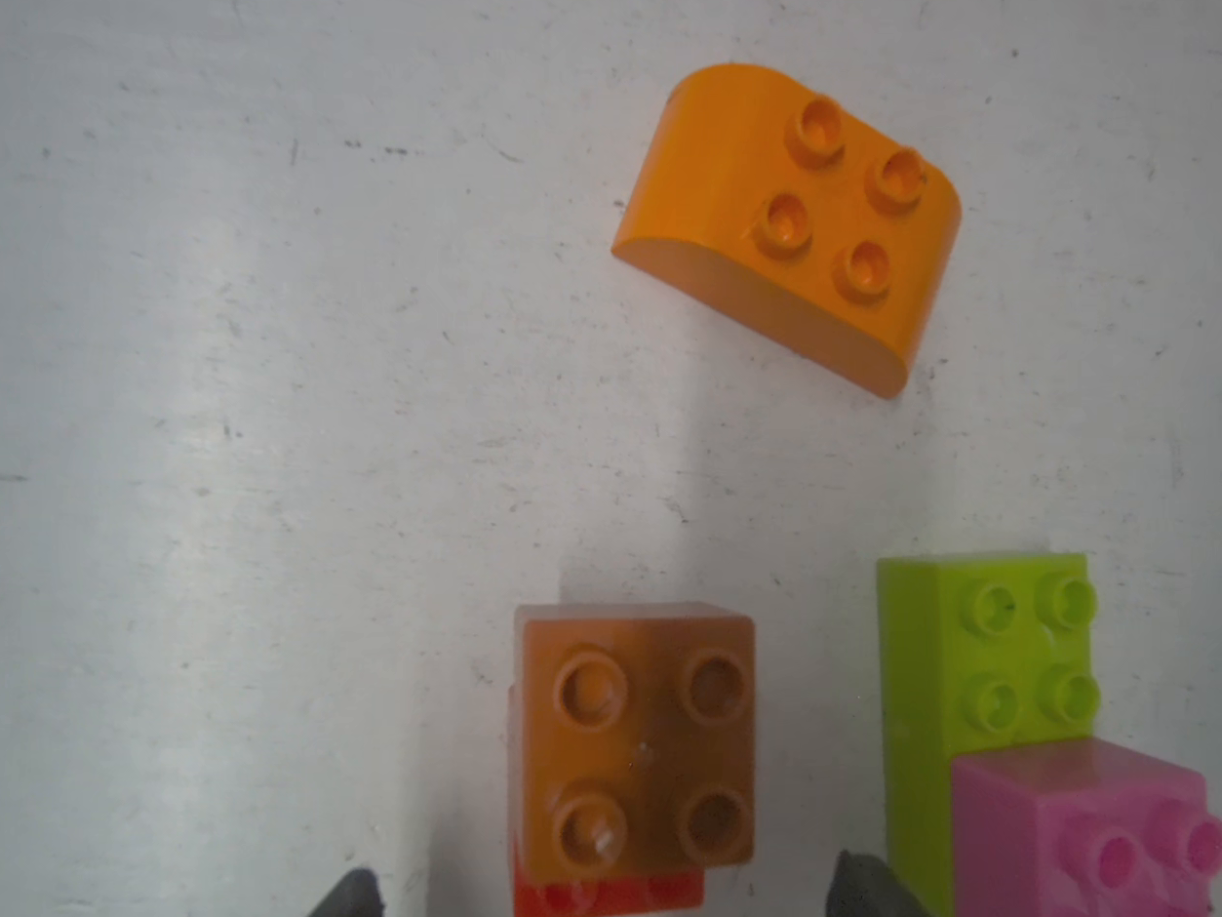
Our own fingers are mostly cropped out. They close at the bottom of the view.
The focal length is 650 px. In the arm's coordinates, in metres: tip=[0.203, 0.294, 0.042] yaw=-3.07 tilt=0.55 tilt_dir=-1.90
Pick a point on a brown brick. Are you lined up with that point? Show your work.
Brown brick: at (636, 733)
Going straight down, the gripper lands at: (585, 879)
Error right in the picture: about 0.005 m
Error up in the picture: about 0.023 m
Picture right, in the arm's axes = (cos(yaw), sin(yaw)) = (cos(-3.07), sin(-3.07)) = (-0.997, -0.072)
Picture up, in the arm's axes = (-sin(yaw), cos(yaw)) = (0.072, -0.997)
Move = error right * picture right + error up * picture up = 0.005 * (-0.997, -0.072) + 0.023 * (0.072, -0.997) = (-0.003, -0.023) m
New position = tip + move = (0.203, 0.294) + (-0.003, -0.023) = (0.200, 0.271) m
Length of the move = sqrt((-0.003)^2 + (-0.023)^2) = 0.023 m
Lined up (within 0.02 m)? 0.023 >= 0.02, so no
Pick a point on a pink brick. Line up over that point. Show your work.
Pink brick: at (1103, 871)
Going straight down, the gripper lands at: (585, 879)
Error right in the picture: about 0.079 m
Error up in the picture: about 0.000 m
Picture right, in the arm's axes = (cos(yaw), sin(yaw)) = (cos(-3.07), sin(-3.07)) = (-0.997, -0.072)
Picture up, in the arm's axes = (-sin(yaw), cos(yaw)) = (0.072, -0.997)
Move = error right * picture right + error up * picture up = 0.079 * (-0.997, -0.072) + 0.000 * (0.072, -0.997) = (-0.079, -0.006) m
New position = tip + move = (0.203, 0.294) + (-0.079, -0.006) = (0.124, 0.288) m
Length of the move = sqrt((-0.079)^2 + (-0.006)^2) = 0.079 m
Lined up to begin with (within 0.02 m)? 0.079 >= 0.02, so no
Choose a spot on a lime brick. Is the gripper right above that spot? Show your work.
Lime brick: at (982, 648)
Going straight down, the gripper lands at: (585, 879)
Error right in the picture: about 0.075 m
Error up in the picture: about 0.031 m
Picture right, in the arm's axes = (cos(yaw), sin(yaw)) = (cos(-3.07), sin(-3.07)) = (-0.997, -0.072)
Picture up, in the arm's axes = (-sin(yaw), cos(yaw)) = (0.072, -0.997)
Move = error right * picture right + error up * picture up = 0.075 * (-0.997, -0.072) + 0.031 * (0.072, -0.997) = (-0.073, -0.036) m
New position = tip + move = (0.203, 0.294) + (-0.073, -0.036) = (0.130, 0.258) m
Length of the move = sqrt((-0.073)^2 + (-0.036)^2) = 0.081 m
Lined up (within 0.02 m)? 0.081 >= 0.02, so no
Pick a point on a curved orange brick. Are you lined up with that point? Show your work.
Curved orange brick: at (790, 221)
Going straight down, the gripper lands at: (585, 879)
Error right in the picture: about 0.037 m
Error up in the picture: about 0.100 m
Picture right, in the arm's axes = (cos(yaw), sin(yaw)) = (cos(-3.07), sin(-3.07)) = (-0.997, -0.072)
Picture up, in the arm's axes = (-sin(yaw), cos(yaw)) = (0.072, -0.997)
Move = error right * picture right + error up * picture up = 0.037 * (-0.997, -0.072) + 0.100 * (0.072, -0.997) = (-0.030, -0.102) m
New position = tip + move = (0.203, 0.294) + (-0.030, -0.102) = (0.173, 0.192) m
Length of the move = sqrt((-0.030)^2 + (-0.102)^2) = 0.106 m
Lined up (within 0.02 m)? 0.106 >= 0.02, so no
